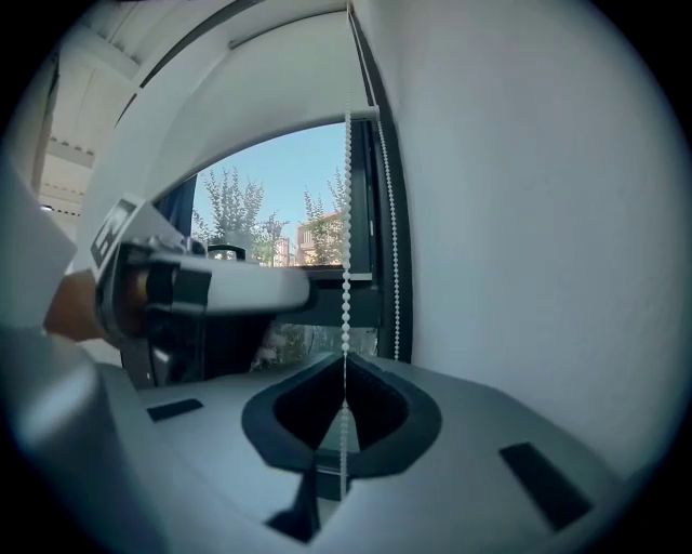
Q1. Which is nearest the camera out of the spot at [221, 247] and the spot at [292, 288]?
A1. spot at [292, 288]

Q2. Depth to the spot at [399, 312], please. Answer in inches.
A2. 7.7

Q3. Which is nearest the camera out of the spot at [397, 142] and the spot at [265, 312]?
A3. spot at [265, 312]

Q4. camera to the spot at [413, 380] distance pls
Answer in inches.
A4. 2.7

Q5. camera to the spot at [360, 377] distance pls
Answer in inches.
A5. 3.4

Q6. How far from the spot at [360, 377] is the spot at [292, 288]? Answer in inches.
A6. 2.6

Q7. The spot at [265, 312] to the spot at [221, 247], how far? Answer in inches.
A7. 14.6

